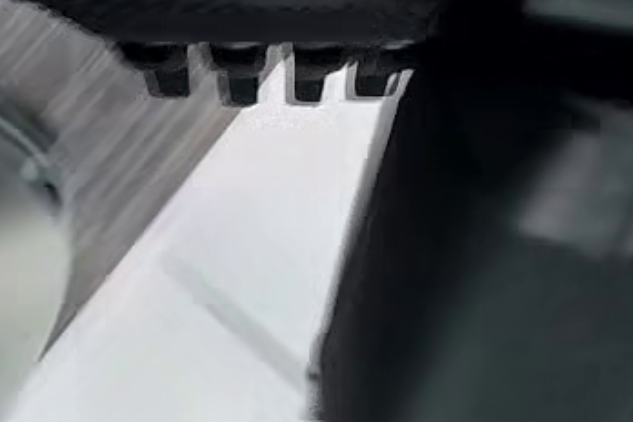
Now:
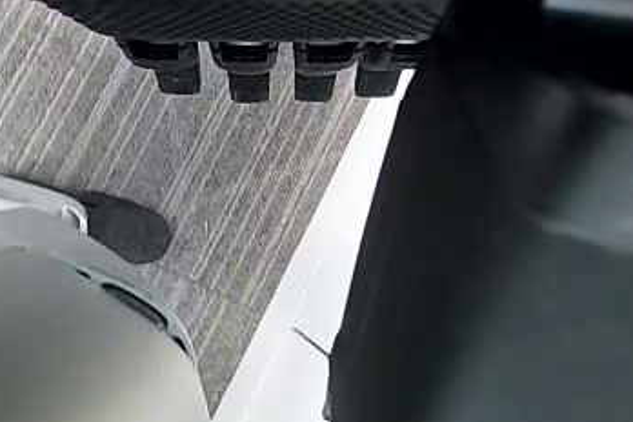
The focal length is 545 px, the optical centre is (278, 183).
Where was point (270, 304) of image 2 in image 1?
[140, 239]
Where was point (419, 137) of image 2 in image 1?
on the gripper
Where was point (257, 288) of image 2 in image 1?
[130, 221]
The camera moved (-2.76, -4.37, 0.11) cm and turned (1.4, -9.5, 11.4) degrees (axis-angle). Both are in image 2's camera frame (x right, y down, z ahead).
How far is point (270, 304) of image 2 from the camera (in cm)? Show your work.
Same point in image 1: (140, 239)
Lens distortion: small
With the camera's turn undone = (140, 239) rotated by (-1.4, 9.5, -11.4) degrees = (247, 268)
Shift in y = 268 - 304 = -36 px
Pixels from centre = 268 - 183 = 85 px
Depth = (focal length * move down - pixels from centre * move ahead) / shift = (545 * (-4.37) - 85 * 0.11) / (-36) = (-2381.65 - 9.35) / (-36) = -2391 / (-36) = 66.4 cm
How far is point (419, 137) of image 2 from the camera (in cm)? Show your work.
Same point in image 1: it moves with the camera, so can't triangulate
Depth: about 6.3 cm
